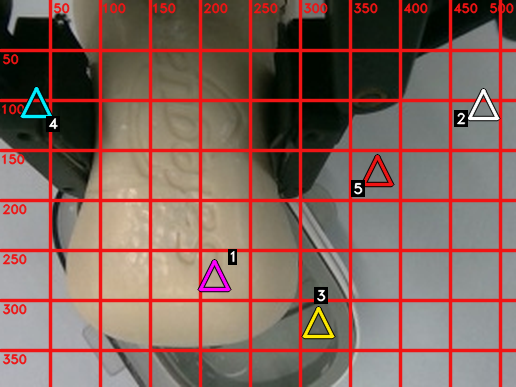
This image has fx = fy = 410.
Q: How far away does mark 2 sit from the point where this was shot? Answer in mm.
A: 194
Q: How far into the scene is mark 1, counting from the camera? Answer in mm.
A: 79
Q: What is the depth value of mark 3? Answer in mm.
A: 159
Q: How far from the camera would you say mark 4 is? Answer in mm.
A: 67
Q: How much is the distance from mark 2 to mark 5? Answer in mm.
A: 55
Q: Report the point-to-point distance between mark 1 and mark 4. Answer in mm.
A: 45
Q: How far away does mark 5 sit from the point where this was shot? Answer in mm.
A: 198
